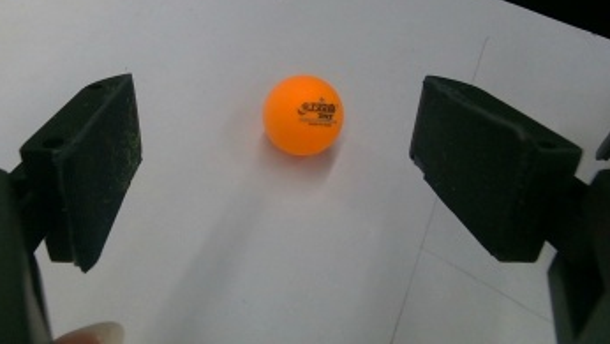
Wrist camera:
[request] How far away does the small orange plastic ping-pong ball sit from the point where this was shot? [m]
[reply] It's about 0.174 metres away.
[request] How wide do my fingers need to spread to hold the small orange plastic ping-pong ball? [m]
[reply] I'd put it at 0.038 metres.
